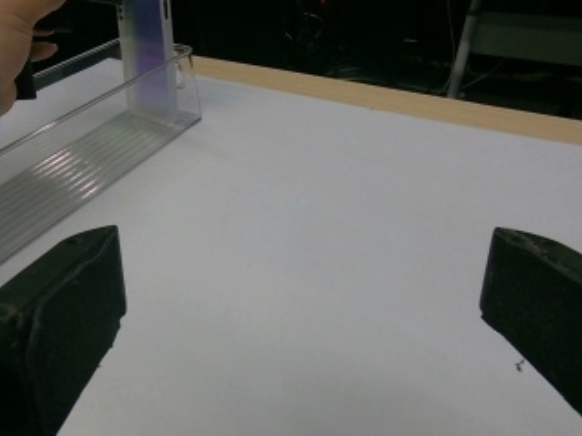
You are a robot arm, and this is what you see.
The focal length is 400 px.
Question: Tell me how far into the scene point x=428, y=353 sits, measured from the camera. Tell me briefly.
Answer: About 213 millimeters.

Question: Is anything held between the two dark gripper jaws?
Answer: No, nothing is held.

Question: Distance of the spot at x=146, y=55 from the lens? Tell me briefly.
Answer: It's 371 millimeters away.

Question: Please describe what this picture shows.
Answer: Two dark gripper jaws are spread apart over a white tabletop with a wooden edge, while a clear ribbed plastic container with an upright bluish-purple item stands at the upper left near part of a person's hand.

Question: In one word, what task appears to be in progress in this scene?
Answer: Placing

